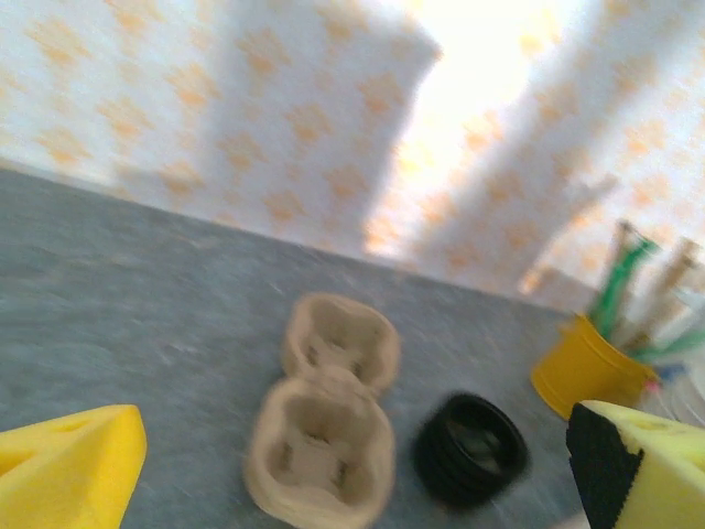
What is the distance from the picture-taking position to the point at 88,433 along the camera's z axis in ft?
0.255

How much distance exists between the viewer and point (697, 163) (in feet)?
1.976

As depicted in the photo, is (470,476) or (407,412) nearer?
(470,476)

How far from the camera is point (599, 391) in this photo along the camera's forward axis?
0.498 meters

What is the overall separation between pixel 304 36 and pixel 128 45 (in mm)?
196

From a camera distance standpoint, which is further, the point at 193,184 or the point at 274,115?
the point at 193,184

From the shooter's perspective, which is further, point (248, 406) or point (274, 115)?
point (274, 115)

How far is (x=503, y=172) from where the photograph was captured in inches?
23.50

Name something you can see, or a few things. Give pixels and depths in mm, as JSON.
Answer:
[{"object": "cardboard cup carrier", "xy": [324, 432], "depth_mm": 363}]

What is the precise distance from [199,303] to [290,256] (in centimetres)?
15.5

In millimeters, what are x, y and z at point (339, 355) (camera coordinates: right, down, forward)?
(-7, 92, 442)

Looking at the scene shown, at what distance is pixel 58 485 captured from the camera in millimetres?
70

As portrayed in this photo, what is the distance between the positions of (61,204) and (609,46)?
2.220 feet

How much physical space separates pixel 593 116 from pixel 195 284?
0.538m

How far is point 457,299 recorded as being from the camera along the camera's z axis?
647 mm

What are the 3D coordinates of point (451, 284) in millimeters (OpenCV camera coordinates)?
(161, 30, 670)

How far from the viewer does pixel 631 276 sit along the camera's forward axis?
47.7 centimetres

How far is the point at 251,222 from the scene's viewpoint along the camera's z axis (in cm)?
61.3
